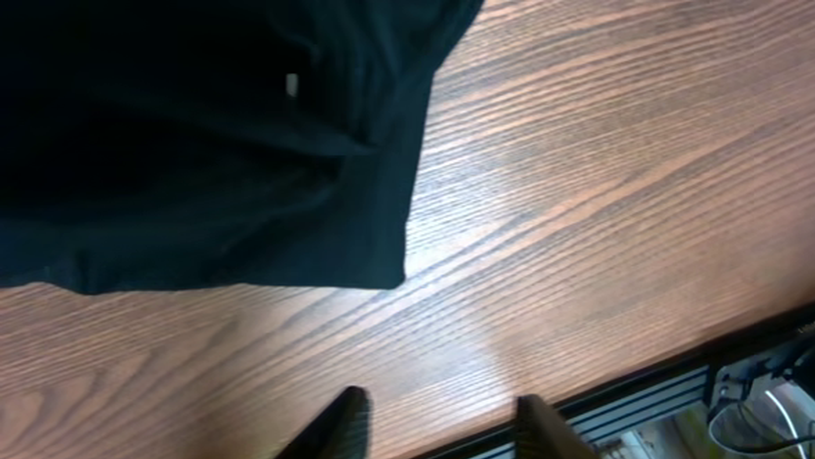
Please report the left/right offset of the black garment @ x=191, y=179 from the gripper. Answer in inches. left 4.5
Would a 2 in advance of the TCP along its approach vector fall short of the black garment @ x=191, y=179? Yep.
